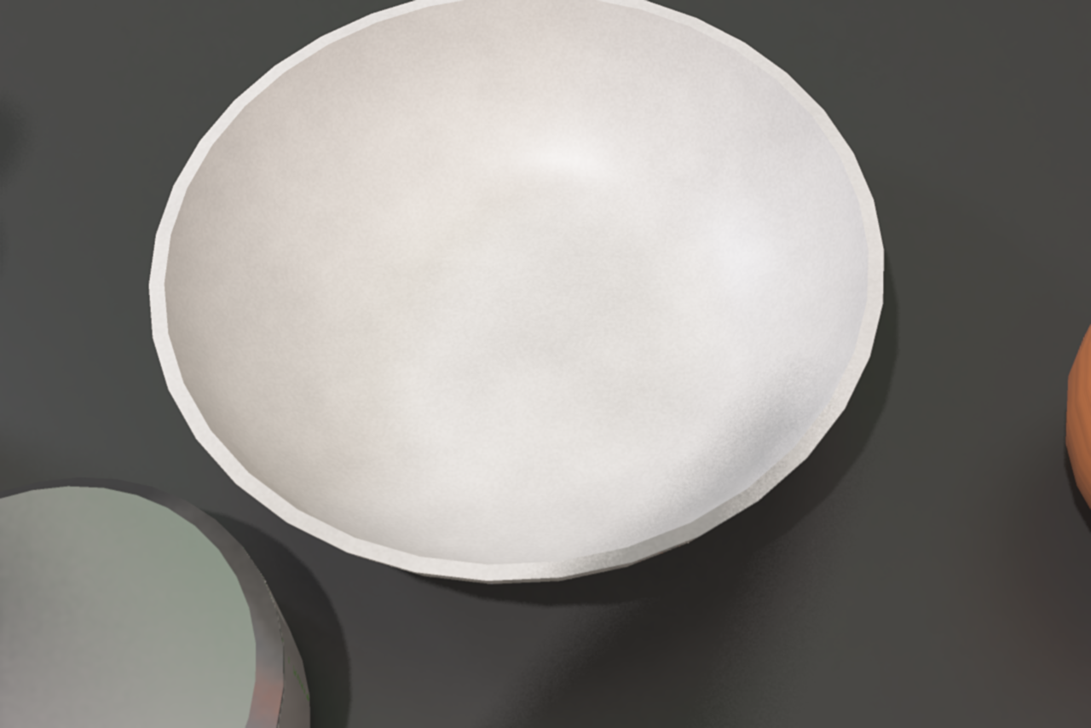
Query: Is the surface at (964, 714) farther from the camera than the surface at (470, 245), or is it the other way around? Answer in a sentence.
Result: When the surface at (964, 714) and the surface at (470, 245) are compared by camera distance, the farther is the surface at (470, 245).
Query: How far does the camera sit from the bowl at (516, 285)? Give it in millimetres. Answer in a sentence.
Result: From the viewpoint of this photo, the bowl at (516, 285) is 322 mm away.
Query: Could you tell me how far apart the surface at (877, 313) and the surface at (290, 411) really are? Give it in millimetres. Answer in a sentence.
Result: The 3D distance between the surface at (877, 313) and the surface at (290, 411) comes to 121 mm.
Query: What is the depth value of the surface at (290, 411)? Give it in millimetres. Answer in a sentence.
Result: Measured from the camera, the surface at (290, 411) is 296 mm away.
